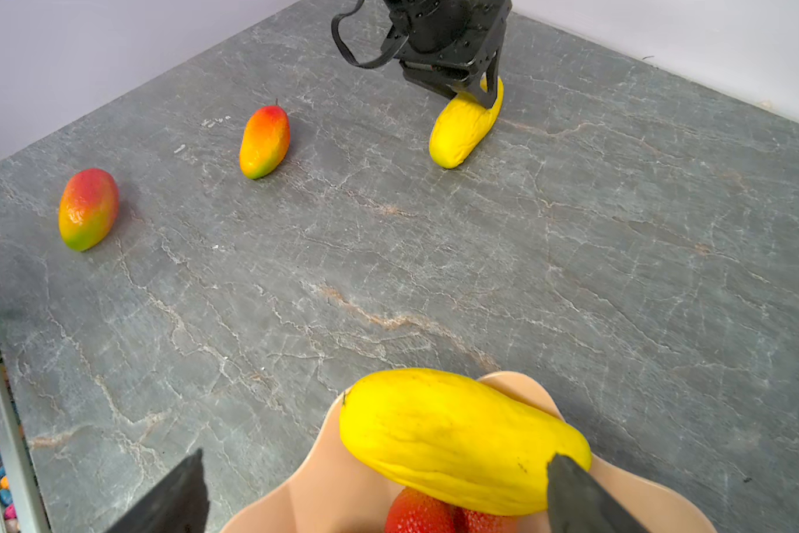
Q1. which is nearer, the yellow fruit at column 456, row 441 or the mango-like fruit at column 91, row 198
A1. the yellow fruit

Q2. I'm curious how long the mango-like fruit at column 91, row 198 is. Report lengths in centimeters.
A2. 8.0cm

Q3. So how far away from us is the fruit bowl in this picture (centimeters)?
A3. 22.9cm

